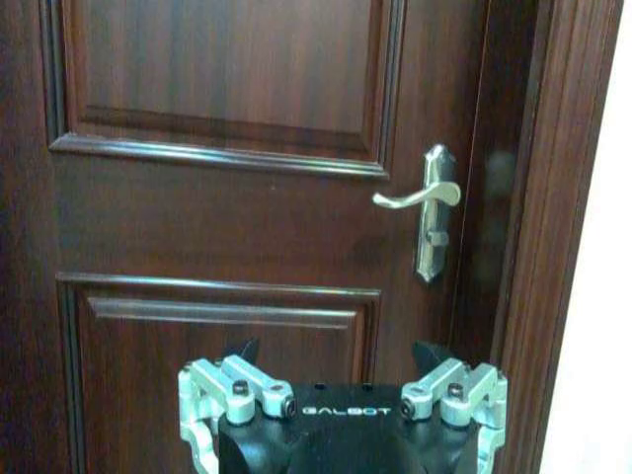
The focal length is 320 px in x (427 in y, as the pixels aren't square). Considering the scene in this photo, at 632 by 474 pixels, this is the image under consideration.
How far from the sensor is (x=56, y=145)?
17.95 inches

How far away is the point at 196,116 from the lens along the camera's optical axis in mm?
467

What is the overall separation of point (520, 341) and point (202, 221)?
0.463 metres

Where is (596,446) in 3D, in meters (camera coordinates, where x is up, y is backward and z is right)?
(-0.255, -0.529, 0.455)

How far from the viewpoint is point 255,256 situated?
1.651 ft

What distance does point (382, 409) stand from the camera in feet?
0.466

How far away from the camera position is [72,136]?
18.00 inches

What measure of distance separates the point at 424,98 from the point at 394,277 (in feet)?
0.699

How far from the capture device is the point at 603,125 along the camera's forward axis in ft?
1.431

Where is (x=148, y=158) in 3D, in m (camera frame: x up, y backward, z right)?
(0.090, -0.469, -0.252)

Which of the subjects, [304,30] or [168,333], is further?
[168,333]

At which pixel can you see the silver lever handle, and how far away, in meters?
[427, 203], 0.492 meters

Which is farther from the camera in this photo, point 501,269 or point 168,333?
point 168,333

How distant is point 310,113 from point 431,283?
281 millimetres

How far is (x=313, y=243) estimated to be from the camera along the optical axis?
1.663ft

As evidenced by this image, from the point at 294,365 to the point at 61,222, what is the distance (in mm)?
389

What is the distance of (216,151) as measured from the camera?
475 mm

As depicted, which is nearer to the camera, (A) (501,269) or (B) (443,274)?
(A) (501,269)
